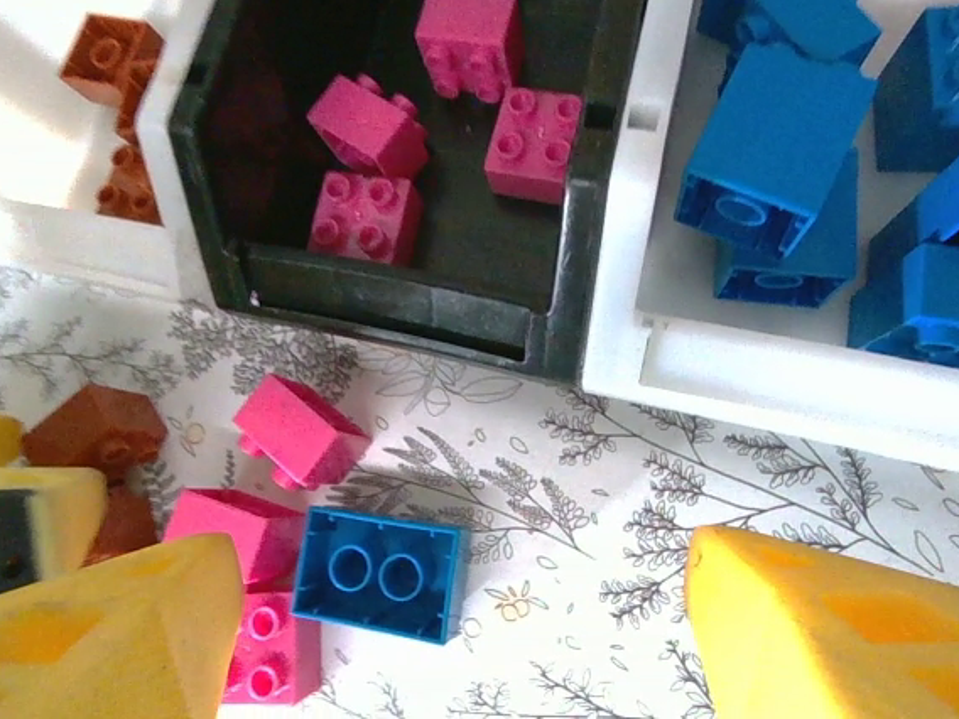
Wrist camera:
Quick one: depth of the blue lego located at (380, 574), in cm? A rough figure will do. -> The blue lego located at (380, 574) has a depth from the camera of 19 centimeters.
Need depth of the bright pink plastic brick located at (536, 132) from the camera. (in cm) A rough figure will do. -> The distance from the camera to the bright pink plastic brick located at (536, 132) is 22 centimeters.
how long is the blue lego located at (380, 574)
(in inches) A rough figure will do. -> A ruler laid along the blue lego located at (380, 574) would read about 2 inches.
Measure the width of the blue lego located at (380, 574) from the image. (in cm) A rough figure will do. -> The blue lego located at (380, 574) is roughly 3 centimeters across.
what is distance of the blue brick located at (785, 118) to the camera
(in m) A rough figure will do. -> The estimated depth of the blue brick located at (785, 118) from the camera is 0.16 meters.
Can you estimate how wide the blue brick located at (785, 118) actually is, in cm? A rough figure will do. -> Width-wise, the blue brick located at (785, 118) comes in at 3 centimeters.
